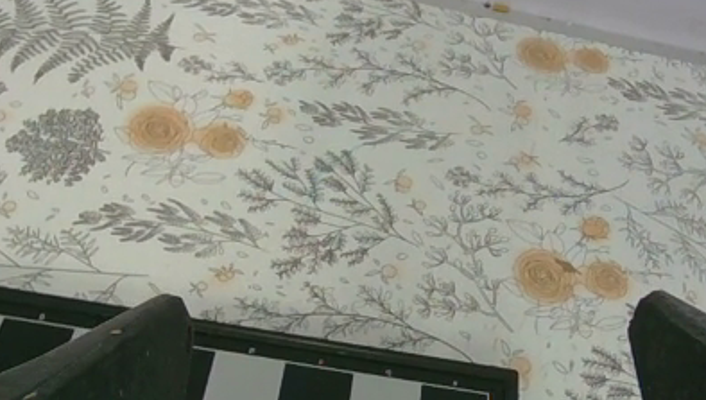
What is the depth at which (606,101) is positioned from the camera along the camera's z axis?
1.875ft

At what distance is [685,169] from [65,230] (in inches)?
16.22

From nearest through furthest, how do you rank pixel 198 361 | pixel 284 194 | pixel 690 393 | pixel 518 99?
pixel 690 393 → pixel 198 361 → pixel 284 194 → pixel 518 99

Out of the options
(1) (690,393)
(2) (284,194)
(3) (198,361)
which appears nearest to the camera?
(1) (690,393)

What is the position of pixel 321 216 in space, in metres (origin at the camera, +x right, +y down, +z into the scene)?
(-0.018, 0.010, 0.481)

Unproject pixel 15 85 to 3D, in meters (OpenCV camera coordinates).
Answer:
(-0.217, -0.074, 0.519)

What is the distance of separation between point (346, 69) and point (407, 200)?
12.1 centimetres

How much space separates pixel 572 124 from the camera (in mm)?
552

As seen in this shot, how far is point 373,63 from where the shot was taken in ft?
1.861

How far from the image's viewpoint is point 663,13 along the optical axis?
617 millimetres

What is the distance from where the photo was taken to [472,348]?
0.436m

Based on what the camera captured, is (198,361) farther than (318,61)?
No

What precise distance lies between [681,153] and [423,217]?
0.208 metres

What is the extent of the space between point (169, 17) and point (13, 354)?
27.9 cm

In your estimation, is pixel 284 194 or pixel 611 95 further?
pixel 611 95

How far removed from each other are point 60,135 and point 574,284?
1.091 ft

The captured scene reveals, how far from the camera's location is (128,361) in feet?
0.397

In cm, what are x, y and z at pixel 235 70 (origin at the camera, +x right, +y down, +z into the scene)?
(-8.0, -8.9, 54.9)

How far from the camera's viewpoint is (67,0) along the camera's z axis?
0.571 metres

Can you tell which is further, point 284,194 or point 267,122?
point 267,122

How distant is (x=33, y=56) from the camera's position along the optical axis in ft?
1.757

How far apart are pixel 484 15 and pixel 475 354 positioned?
0.312 m

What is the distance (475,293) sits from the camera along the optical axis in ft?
1.505
